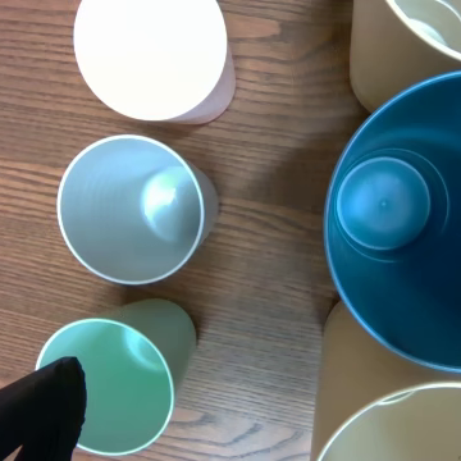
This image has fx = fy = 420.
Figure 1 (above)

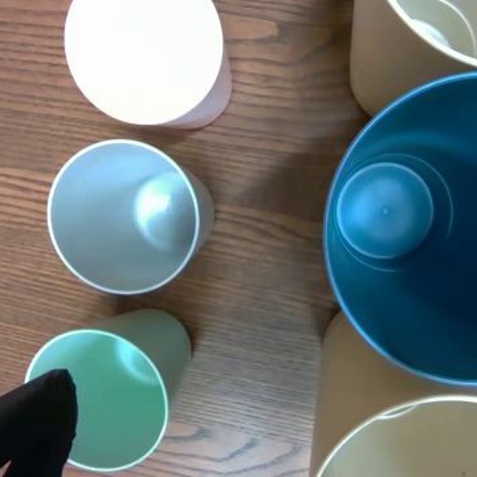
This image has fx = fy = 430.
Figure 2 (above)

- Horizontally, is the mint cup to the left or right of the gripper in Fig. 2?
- left
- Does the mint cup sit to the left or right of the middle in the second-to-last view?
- left
